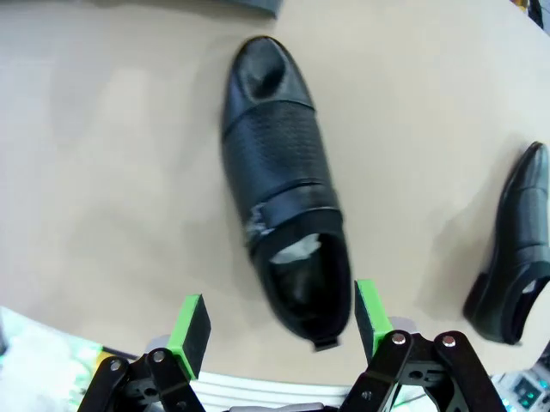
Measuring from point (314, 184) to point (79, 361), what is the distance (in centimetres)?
53.3

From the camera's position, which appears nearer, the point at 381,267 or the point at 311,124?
the point at 311,124

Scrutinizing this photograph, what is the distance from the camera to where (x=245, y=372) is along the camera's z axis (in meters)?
0.35

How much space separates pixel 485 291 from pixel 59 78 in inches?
22.36

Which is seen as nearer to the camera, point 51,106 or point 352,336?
point 51,106

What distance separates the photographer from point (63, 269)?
29.1 cm

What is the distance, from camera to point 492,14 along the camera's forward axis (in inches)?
11.29

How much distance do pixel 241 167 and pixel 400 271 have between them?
227mm

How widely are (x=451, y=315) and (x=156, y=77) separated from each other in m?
0.47

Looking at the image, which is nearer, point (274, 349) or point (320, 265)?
point (320, 265)

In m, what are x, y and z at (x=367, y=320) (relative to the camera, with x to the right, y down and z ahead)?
(0.034, 0.042, 0.112)

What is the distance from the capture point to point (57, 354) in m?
0.41

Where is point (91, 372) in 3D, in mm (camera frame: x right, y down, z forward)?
(-349, 303, 454)

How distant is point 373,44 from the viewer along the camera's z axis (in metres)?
0.28

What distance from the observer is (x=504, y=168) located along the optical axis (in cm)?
33.7

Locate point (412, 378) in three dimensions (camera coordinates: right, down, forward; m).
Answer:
(0.046, 0.057, 0.089)

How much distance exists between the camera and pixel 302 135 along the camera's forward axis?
24.6cm

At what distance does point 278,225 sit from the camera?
0.23 m

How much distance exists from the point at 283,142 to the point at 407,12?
223 mm

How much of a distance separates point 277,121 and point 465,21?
290 mm

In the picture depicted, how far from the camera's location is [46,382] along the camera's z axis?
367 mm
